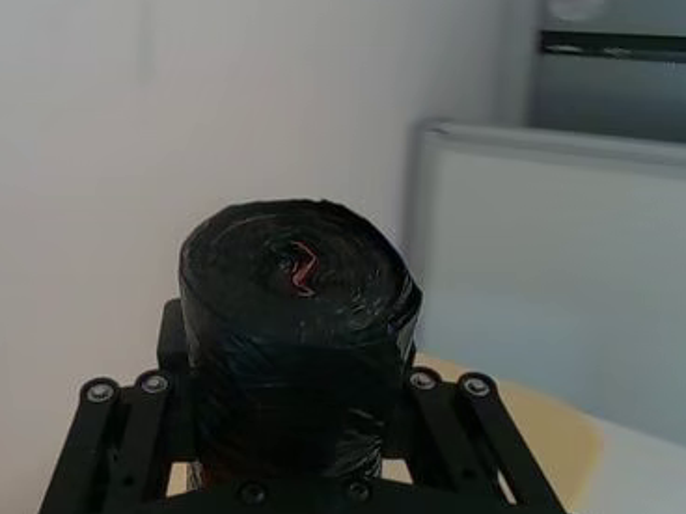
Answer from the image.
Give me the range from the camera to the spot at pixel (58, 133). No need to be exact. 447 millimeters
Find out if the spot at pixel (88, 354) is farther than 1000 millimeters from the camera No
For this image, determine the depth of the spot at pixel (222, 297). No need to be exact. 134 millimeters
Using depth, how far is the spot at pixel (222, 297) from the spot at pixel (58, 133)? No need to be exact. 360 millimeters
